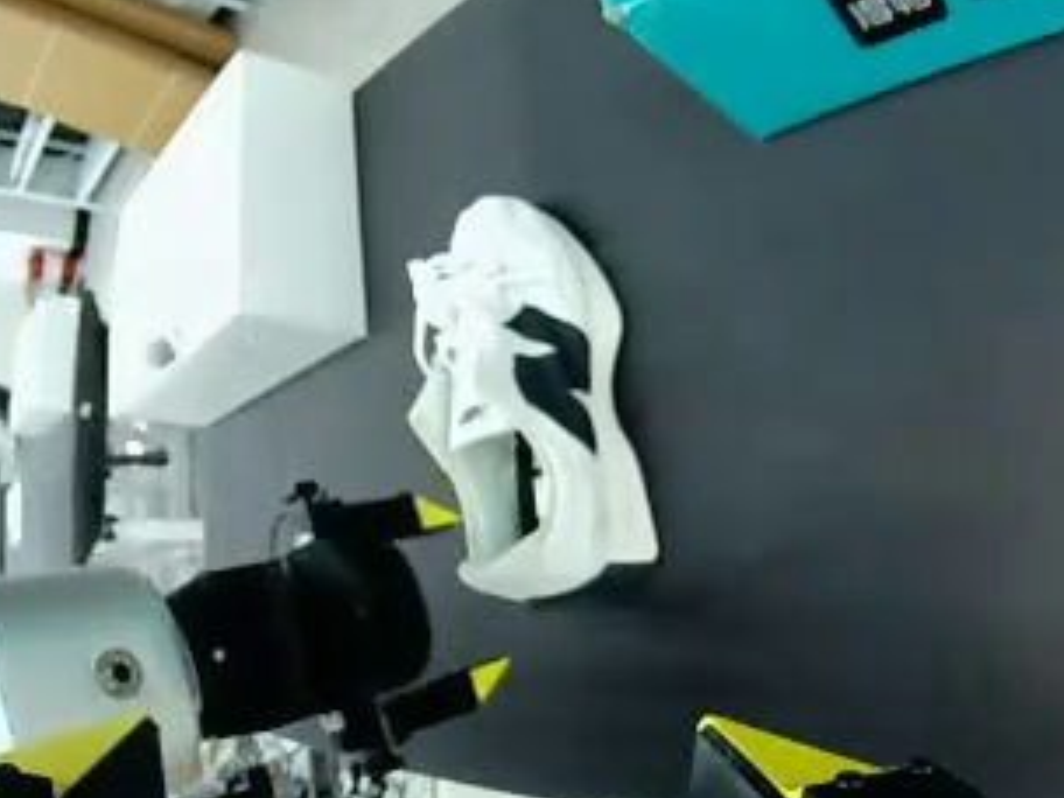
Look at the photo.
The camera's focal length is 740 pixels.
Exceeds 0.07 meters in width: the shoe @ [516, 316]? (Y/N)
Y

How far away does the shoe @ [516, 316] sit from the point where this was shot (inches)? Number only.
18.1

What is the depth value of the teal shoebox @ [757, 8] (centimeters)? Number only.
27.9

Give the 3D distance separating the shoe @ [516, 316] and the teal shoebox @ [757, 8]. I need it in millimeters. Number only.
242

